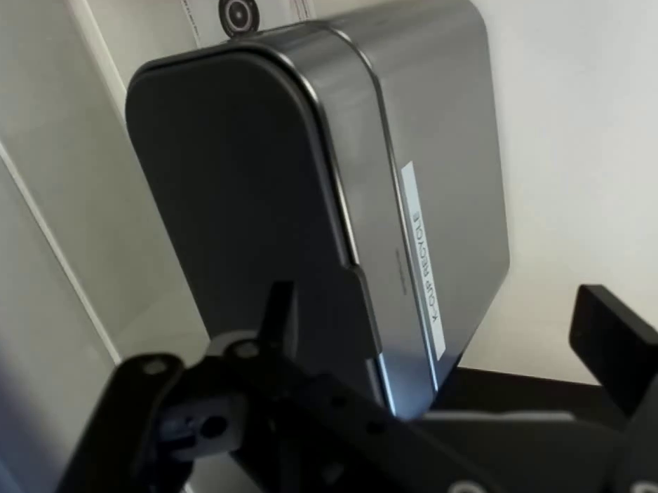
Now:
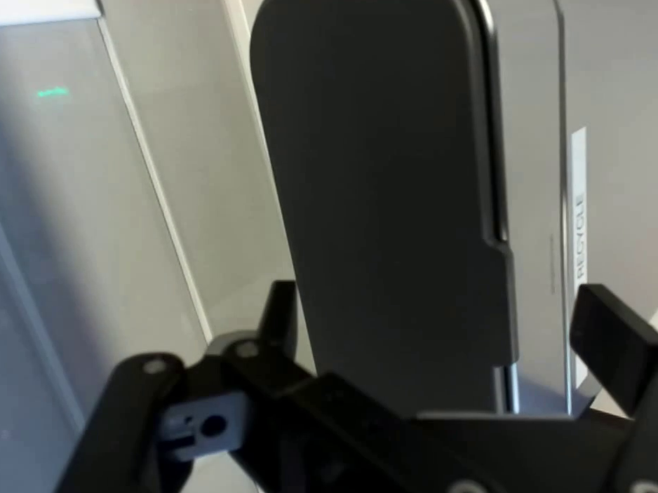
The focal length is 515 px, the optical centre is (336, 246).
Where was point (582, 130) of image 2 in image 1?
[410, 164]
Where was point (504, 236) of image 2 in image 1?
[356, 261]
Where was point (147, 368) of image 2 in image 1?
on the gripper
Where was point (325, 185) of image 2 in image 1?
[210, 227]
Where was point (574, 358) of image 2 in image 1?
[429, 339]
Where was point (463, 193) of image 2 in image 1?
[320, 231]
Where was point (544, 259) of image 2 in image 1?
[392, 269]
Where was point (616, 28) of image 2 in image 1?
[429, 77]
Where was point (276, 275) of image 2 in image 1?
[174, 300]
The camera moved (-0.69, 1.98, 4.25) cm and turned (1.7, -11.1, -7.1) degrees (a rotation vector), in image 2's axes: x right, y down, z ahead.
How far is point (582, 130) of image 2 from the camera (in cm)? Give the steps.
Match in image 1: (410, 164)
Lens distortion: small
Without the rotation = (410, 164) rotated by (-1.7, 11.1, 7.1) degrees = (525, 192)
Disparity in y = 192 - 130 = 62 px
Pixels from centre = 192 - 246 = -54 px
Depth = (focal length · move down - pixels from centre · move ahead) / disparity = (515 · 1.98 - (-54) · 4.25) / 62 = (1019.7 - (-229.5)) / 62 = 1249.2 / 62 = 20.1 cm
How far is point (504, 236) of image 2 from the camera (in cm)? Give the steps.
Match in image 1: (356, 261)
Lens distortion: small
Without the rotation = (356, 261) rotated by (-1.7, 11.1, 7.1) degrees = (455, 286)
Disparity in y = 286 - 236 = 50 px
Pixels from centre = 286 - 246 = 40 px
Depth = (focal length · move down - pixels from centre · move ahead) / disparity = (515 · 1.98 - 40 · 4.25) / 50 = (1019.7 - 170) / 50 = 849.7 / 50 = 17.0 cm
